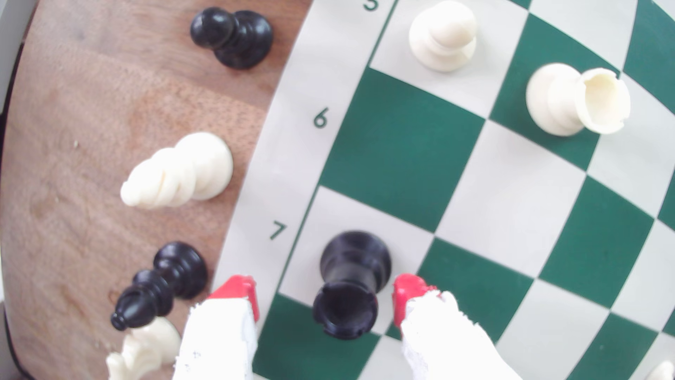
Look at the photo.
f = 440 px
Between pixel (158, 134) and pixel (330, 303), the one more in the foreground is pixel (330, 303).
As far as I can tell, pixel (461, 279) is 12.7 cm from the camera.
Pixel (304, 222) lies at a distance from pixel (330, 303) of about 3.4 cm.
Pixel (458, 231) appears at a camera distance of 12.4 cm.
Pixel (663, 188) has a depth from the camera of 11.4 cm.
The distance from the camera to pixel (49, 265) is 14.4 cm.
From where the picture was taken, pixel (304, 222) is about 12.8 cm away.
